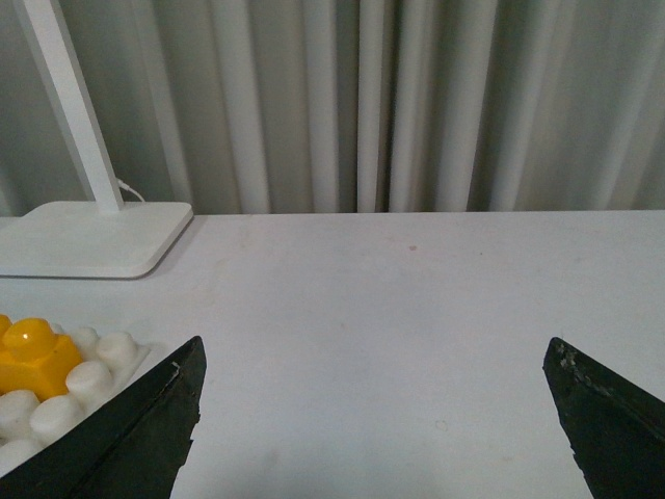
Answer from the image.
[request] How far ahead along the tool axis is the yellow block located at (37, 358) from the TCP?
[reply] 12.8 cm
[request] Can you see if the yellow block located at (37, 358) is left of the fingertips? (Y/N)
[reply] Y
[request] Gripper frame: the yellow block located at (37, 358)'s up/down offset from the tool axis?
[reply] 12.9 cm down
